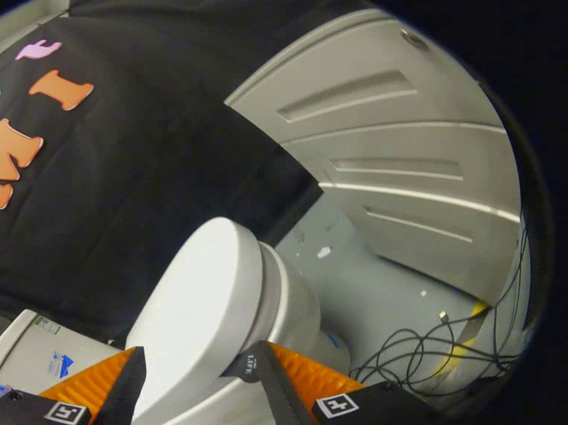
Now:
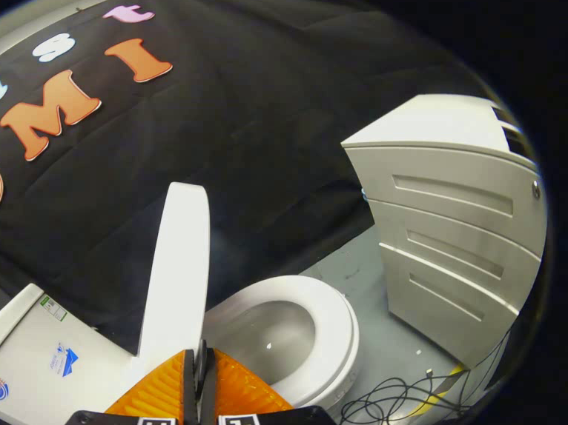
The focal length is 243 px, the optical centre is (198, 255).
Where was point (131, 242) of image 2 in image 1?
[115, 252]
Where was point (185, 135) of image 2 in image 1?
[124, 143]
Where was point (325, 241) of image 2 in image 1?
[302, 201]
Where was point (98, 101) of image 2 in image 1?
[40, 139]
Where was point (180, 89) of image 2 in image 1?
[107, 103]
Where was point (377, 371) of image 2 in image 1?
[380, 324]
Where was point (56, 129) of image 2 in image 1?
[14, 175]
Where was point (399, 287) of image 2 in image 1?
[364, 225]
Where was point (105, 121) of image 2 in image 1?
[53, 154]
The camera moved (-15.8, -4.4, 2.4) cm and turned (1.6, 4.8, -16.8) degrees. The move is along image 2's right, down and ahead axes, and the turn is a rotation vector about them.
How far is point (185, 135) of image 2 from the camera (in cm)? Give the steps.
Match in image 1: (124, 143)
Lens distortion: too large to triangulate
Depth ≈ 81.6 cm
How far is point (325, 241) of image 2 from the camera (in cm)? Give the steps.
Match in image 1: (302, 201)
Lens distortion: too large to triangulate
Depth ≈ 107.0 cm
